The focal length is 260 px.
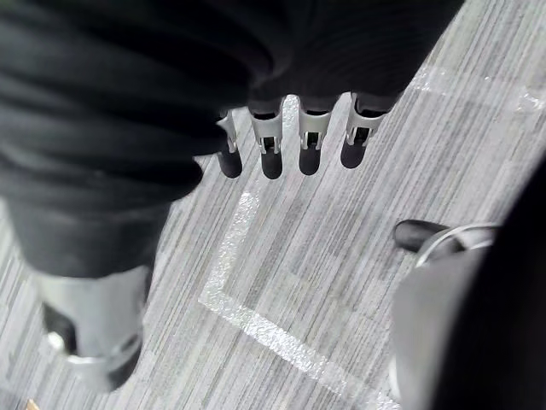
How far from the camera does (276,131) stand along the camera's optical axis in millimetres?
152

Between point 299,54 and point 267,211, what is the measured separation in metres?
0.524

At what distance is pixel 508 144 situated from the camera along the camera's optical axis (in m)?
0.460

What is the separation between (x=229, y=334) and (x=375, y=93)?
2.002 feet

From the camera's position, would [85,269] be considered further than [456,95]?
No

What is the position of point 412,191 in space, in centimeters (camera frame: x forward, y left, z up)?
(50.3, -28.6, 4.5)

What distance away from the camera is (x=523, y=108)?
45.8 cm

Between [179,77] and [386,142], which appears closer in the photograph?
[179,77]

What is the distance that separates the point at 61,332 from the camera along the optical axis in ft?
0.215

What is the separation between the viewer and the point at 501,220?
1.475 ft

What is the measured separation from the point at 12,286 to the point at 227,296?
0.789m

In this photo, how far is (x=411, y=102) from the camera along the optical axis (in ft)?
1.704

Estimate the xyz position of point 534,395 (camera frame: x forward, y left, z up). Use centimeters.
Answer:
(15.0, -16.4, -11.0)

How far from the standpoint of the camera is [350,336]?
1.726 ft

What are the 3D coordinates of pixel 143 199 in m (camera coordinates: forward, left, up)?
(0.061, 0.029, 0.004)

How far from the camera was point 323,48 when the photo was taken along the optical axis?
0.209ft

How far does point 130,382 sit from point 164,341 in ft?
0.523

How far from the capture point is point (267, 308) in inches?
22.55

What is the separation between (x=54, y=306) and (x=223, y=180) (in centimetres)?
57.8

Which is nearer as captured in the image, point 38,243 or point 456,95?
point 38,243

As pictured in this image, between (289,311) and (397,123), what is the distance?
1.483 feet
